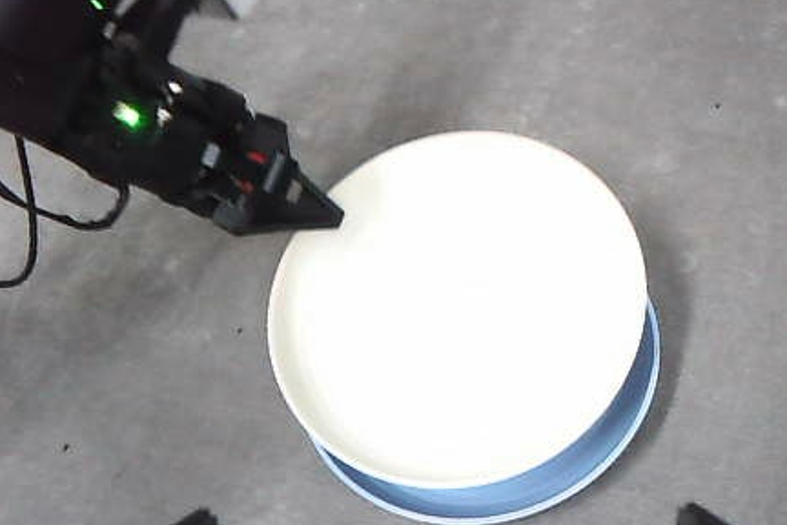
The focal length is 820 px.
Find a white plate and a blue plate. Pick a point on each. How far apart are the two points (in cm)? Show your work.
White plate: pixel (454, 305), depth ≈ 43.1 cm
Blue plate: pixel (569, 476), depth ≈ 40.8 cm
Offset in the image plane ≈ 10.3 cm
Depth offset = 43.1 - 40.8 = 2.3 cm
Straight-line distance = √(offset in the image plane² + depth offset²) = √(10.3² + 2.3²) = 10.6 cm
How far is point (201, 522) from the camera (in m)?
0.116
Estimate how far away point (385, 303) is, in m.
0.438
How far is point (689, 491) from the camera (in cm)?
41.2
